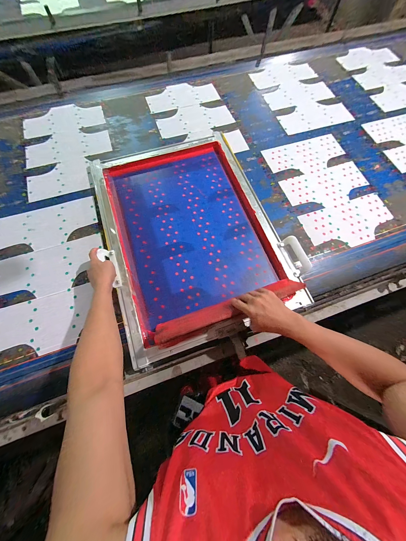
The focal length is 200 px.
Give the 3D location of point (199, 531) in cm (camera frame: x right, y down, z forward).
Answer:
(-0.3, 23.5, 17.6)

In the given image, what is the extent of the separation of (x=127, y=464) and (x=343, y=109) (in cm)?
136.4

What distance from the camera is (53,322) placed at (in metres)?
0.563

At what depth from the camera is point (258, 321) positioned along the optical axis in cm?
43.1

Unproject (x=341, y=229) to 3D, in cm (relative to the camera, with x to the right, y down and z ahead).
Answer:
(47.9, -14.1, 67.2)

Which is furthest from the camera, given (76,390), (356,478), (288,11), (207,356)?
(288,11)

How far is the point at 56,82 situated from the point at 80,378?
1333 mm

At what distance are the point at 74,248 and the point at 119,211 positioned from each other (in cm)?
19.1

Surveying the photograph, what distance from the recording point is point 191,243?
654 mm

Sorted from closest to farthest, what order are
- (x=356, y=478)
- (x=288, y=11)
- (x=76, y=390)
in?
(x=356, y=478) < (x=76, y=390) < (x=288, y=11)

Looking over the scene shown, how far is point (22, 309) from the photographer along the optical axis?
1.855ft

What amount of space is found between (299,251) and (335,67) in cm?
111.1

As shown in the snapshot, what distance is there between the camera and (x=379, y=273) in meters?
0.685

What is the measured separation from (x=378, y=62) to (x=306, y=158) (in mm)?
871

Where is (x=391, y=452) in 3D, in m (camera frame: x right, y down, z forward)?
(0.197, 0.190, 0.204)

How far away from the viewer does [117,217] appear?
67.9cm

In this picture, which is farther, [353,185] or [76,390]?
[353,185]

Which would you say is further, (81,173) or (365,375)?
(81,173)

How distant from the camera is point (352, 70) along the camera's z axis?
3.266 feet

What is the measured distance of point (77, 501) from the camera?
0.195 meters

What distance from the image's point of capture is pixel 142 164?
763 mm

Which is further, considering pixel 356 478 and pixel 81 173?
pixel 81 173

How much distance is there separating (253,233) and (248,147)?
390mm
